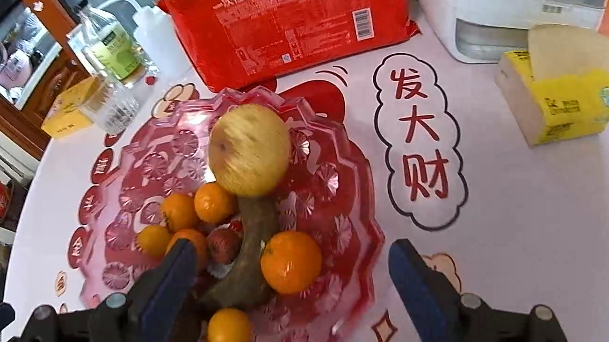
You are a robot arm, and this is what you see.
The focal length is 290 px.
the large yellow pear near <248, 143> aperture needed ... 0.065 m
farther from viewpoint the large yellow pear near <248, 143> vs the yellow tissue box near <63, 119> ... The yellow tissue box
